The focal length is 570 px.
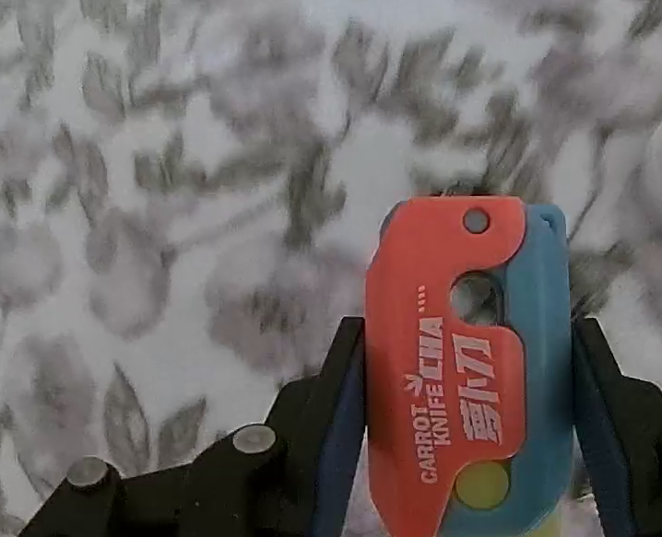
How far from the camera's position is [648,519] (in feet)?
0.203

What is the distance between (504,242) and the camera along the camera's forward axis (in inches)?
4.15

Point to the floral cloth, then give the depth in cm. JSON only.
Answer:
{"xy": [142, 156], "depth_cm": 27.6}

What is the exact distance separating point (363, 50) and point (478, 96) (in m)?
0.061

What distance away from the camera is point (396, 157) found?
24.1 centimetres

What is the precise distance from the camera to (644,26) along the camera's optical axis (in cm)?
22.6

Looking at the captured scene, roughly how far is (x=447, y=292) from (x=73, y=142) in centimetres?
26.2

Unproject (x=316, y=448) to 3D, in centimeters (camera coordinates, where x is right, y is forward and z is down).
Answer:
(-0.3, 8.4, 2.7)

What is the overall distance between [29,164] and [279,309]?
18.6 cm

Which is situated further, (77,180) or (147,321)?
(77,180)

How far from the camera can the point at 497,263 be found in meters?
0.105

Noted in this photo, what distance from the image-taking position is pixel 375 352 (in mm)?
109

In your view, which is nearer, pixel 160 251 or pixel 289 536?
pixel 289 536

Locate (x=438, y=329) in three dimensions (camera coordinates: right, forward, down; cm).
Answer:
(2.0, 10.5, 1.2)

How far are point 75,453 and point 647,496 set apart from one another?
252 mm

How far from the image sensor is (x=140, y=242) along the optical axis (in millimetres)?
262

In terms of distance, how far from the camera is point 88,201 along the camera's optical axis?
0.912 ft

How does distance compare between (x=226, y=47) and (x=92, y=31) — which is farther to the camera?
(x=92, y=31)
